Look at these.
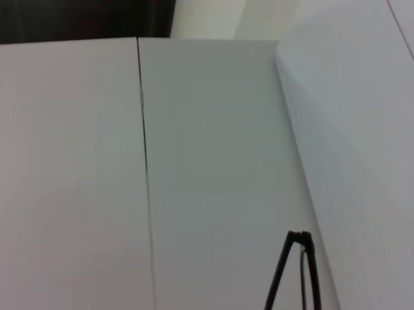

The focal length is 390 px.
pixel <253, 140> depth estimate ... 81.9 centimetres
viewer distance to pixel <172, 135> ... 77.7 centimetres
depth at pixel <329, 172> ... 74.0 centimetres
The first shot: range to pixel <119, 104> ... 77.9 centimetres
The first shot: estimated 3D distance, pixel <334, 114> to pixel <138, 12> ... 157.2 centimetres
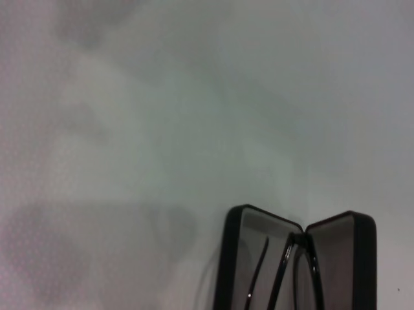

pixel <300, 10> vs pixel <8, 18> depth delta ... 17.9 centimetres
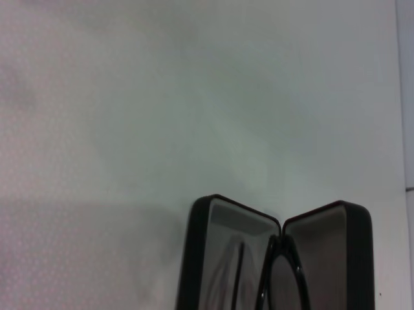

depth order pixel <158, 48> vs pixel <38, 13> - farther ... Pixel <158, 48>
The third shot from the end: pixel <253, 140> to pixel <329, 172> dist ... 16.9 centimetres
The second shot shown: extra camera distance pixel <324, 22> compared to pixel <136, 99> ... 16.6 centimetres
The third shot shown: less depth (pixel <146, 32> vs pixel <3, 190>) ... Pixel <3, 190>
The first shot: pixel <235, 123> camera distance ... 82.4 centimetres
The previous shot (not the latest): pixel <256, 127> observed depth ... 31.7 centimetres
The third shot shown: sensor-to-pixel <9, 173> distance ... 16.4 centimetres
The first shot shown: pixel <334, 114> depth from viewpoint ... 72.2 centimetres
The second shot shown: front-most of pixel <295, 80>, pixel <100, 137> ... Pixel <100, 137>
